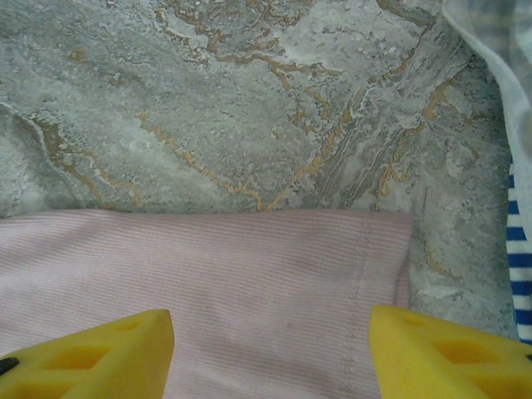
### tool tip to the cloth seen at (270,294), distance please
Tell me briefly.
0.046 m in a straight line.

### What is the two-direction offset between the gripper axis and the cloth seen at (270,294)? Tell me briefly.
You'd move 0.001 m right and 0.024 m down.

